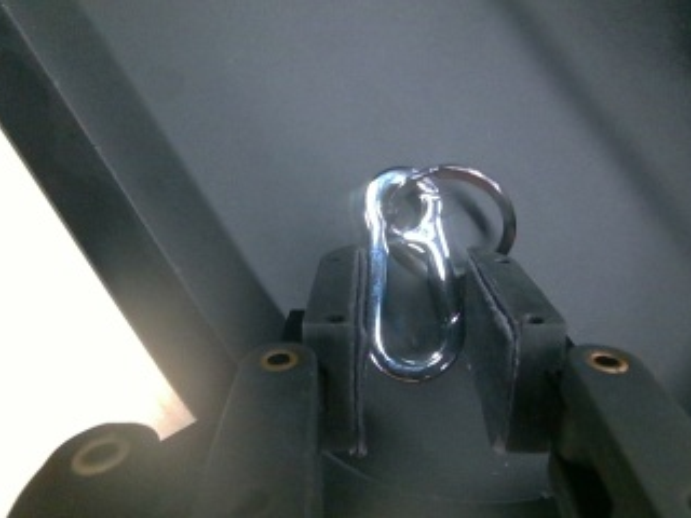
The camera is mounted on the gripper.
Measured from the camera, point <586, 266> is 117 mm away.
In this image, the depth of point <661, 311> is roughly 115 mm.
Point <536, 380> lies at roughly 71 mm from the camera.
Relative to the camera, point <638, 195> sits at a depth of 115 mm.
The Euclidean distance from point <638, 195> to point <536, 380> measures 72 mm.
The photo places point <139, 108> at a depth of 125 mm.
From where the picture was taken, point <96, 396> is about 126 mm away.
